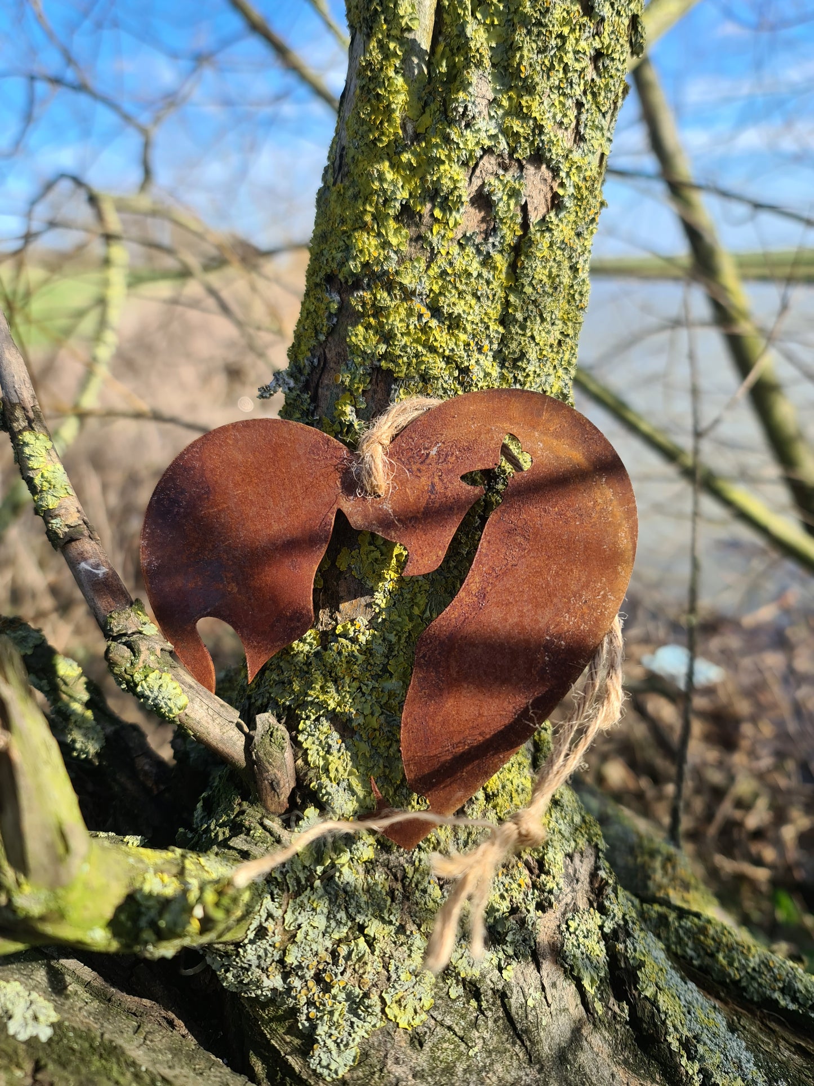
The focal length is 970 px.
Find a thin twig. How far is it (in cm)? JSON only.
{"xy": [690, 590], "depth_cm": 30.6}
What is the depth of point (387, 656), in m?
0.186
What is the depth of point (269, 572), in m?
0.182
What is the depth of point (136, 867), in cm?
15.0
